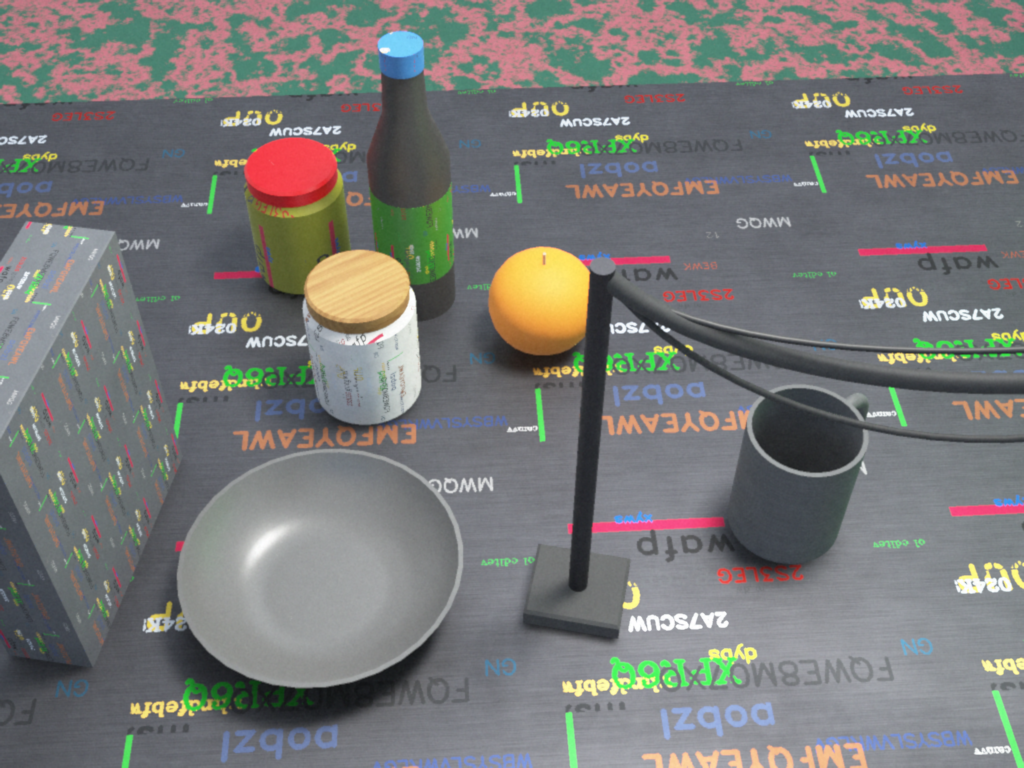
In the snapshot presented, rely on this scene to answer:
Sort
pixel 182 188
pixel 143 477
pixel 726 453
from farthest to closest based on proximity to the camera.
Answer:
1. pixel 182 188
2. pixel 726 453
3. pixel 143 477

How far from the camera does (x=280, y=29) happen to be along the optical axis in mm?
2367

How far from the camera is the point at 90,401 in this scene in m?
0.744

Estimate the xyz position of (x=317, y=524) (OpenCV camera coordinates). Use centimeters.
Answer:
(-13.1, 9.5, 86.3)

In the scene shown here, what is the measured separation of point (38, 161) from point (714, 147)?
1.969 ft

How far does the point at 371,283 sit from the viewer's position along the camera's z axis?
870mm

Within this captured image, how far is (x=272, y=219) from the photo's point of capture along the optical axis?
95.5 cm

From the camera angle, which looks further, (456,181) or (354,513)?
(456,181)

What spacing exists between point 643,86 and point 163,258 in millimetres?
475

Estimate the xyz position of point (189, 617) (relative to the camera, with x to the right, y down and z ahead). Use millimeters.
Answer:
(-196, 142, 779)

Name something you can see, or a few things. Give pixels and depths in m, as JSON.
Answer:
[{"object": "bottle", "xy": [412, 179], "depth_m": 0.895}, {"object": "mug", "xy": [786, 497], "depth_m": 0.799}]

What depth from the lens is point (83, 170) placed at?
3.677ft

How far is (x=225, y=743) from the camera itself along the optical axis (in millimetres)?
762

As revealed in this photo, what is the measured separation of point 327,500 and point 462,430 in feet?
0.379

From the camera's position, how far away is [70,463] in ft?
2.387

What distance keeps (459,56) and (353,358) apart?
5.095 feet

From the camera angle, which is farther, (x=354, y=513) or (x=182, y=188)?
(x=182, y=188)

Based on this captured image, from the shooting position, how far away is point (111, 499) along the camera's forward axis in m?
0.791
